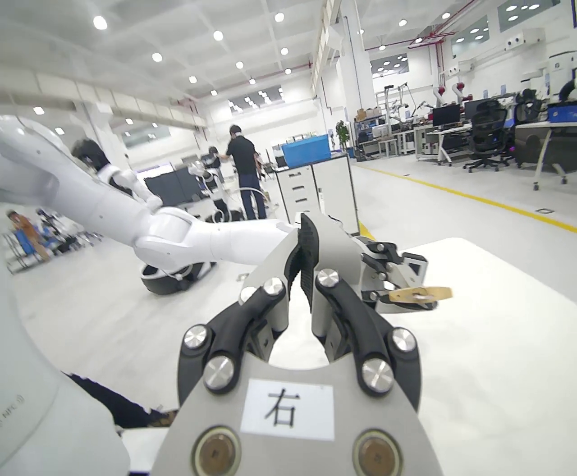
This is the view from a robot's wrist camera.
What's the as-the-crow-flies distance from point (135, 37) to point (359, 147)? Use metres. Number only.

5.57

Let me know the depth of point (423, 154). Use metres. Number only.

5.15

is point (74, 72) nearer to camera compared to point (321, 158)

no

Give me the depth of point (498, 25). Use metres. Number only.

4.73

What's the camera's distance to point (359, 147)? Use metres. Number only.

6.15

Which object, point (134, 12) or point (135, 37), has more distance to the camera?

point (135, 37)

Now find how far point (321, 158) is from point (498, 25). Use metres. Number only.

7.08

